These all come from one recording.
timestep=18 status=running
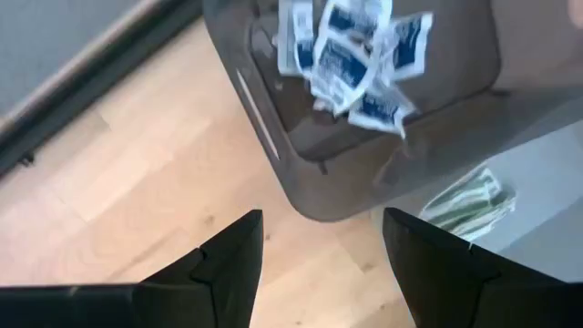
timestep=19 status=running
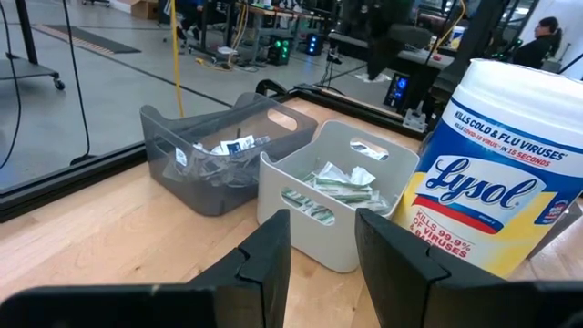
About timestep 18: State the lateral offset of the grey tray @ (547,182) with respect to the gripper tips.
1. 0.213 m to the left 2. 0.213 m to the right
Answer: 2
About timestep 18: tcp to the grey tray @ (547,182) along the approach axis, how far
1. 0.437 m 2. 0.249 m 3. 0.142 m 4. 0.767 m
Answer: 3
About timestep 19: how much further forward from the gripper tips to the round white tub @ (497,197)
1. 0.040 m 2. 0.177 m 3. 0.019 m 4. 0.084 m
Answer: 4
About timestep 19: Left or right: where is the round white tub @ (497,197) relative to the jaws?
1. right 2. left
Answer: 1
